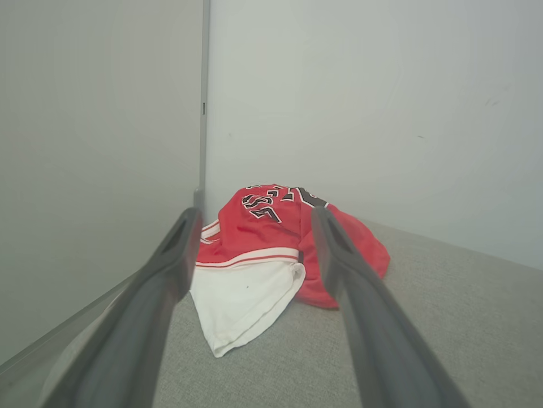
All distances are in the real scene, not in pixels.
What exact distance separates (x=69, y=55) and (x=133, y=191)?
31.6 centimetres

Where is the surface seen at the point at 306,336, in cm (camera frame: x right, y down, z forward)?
(3.5, 13.4, 28.4)

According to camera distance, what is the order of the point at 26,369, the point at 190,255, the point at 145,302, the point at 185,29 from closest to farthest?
1. the point at 145,302
2. the point at 190,255
3. the point at 26,369
4. the point at 185,29

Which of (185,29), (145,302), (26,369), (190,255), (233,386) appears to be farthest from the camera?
(185,29)

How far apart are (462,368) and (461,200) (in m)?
0.461

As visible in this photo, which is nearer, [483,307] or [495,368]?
[495,368]

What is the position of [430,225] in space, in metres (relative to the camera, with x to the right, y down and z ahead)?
(0.377, 0.050, 0.660)

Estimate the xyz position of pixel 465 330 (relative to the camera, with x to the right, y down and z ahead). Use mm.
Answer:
(210, 137, 299)

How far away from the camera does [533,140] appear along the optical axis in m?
0.526

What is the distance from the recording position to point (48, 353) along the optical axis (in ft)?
1.824

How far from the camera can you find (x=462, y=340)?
0.286 metres

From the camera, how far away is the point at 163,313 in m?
0.069

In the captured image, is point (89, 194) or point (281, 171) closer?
point (89, 194)

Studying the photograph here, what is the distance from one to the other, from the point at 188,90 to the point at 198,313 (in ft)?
2.081

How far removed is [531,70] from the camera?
493 mm

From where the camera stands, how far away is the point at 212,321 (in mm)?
292

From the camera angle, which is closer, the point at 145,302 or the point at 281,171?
the point at 145,302

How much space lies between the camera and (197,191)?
90.6cm

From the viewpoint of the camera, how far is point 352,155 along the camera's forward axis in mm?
691

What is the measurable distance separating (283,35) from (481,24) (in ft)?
1.360

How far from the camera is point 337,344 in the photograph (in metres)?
0.277

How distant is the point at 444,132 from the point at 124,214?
2.497 feet

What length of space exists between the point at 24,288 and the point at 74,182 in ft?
0.712
